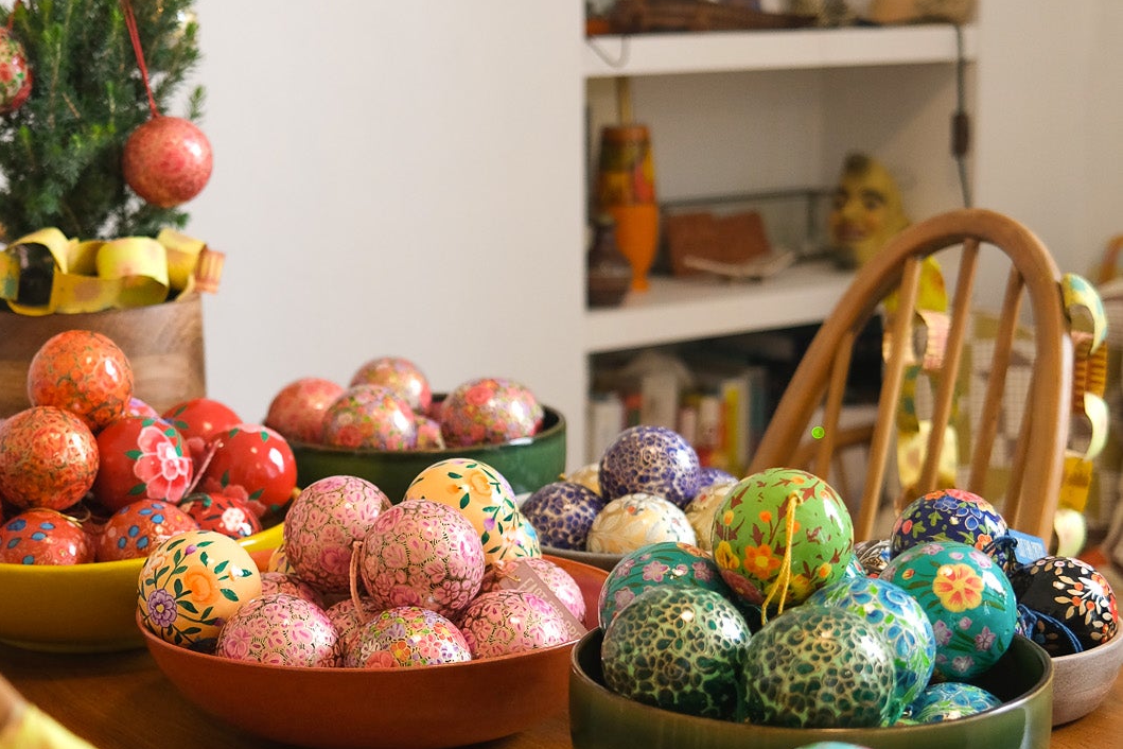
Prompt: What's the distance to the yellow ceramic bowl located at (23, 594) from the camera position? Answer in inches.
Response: The depth is 65.6 inches.

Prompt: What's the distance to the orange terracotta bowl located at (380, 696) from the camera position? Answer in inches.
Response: The depth is 57.2 inches.

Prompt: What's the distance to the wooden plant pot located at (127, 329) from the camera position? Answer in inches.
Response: The depth is 76.1 inches.

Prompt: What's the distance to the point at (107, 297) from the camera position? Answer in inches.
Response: The depth is 76.2 inches.

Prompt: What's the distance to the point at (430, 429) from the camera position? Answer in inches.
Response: The depth is 74.3 inches.

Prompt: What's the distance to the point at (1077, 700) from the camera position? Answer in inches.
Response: The depth is 60.6 inches.

